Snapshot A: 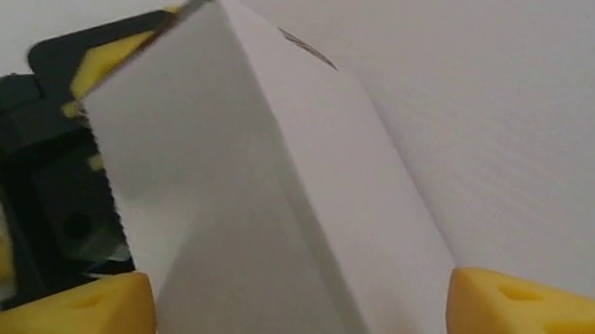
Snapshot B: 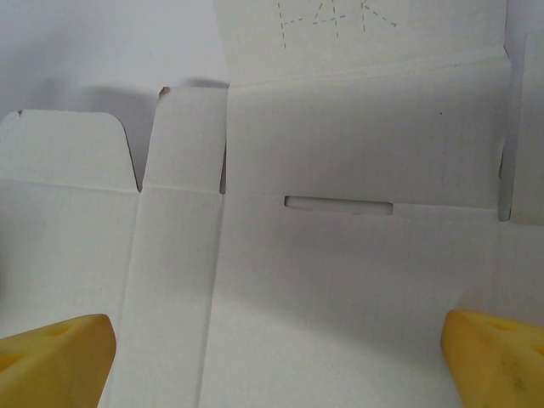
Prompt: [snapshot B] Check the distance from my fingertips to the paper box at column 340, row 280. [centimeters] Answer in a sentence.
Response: That's about 2.9 centimetres.

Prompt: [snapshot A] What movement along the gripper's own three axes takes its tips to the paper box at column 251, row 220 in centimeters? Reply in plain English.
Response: Roughly 0.9 centimetres to the left, 0.6 centimetres up and 1.4 centimetres forward.

